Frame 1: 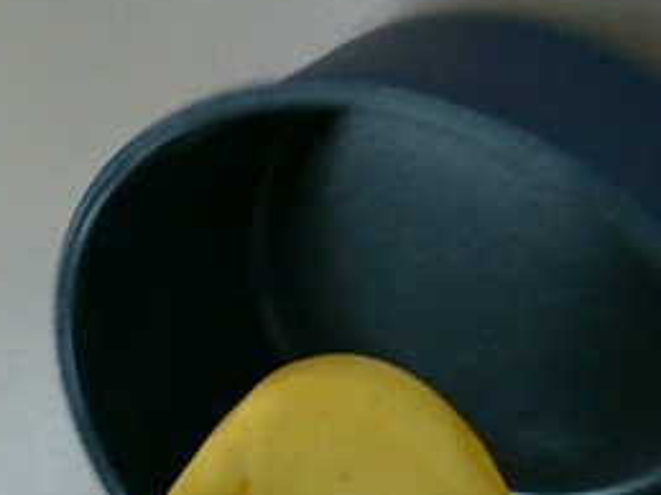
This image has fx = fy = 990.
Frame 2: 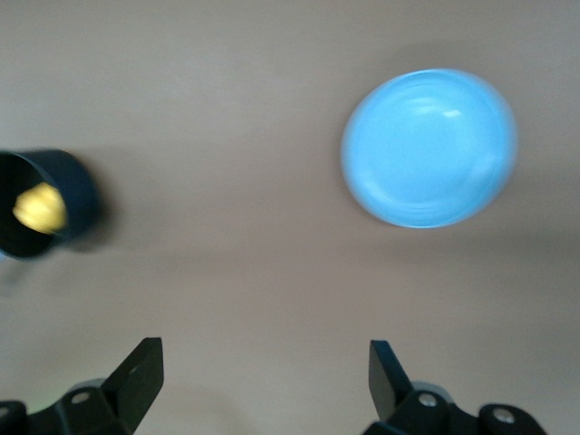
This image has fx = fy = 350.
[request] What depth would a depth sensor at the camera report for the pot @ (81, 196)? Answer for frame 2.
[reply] 0.538 m
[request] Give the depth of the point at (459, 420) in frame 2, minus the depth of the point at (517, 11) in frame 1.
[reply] -0.144 m
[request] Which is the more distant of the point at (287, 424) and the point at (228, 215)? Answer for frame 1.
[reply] the point at (228, 215)
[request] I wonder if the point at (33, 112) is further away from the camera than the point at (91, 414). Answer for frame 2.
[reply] yep
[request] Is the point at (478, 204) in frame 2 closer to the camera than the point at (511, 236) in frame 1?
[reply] nope
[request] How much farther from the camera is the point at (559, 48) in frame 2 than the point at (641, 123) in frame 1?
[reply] 0.200 m
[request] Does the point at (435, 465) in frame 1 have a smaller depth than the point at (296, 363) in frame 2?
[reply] yep
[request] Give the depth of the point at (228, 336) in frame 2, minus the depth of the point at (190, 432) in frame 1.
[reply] 0.317 m
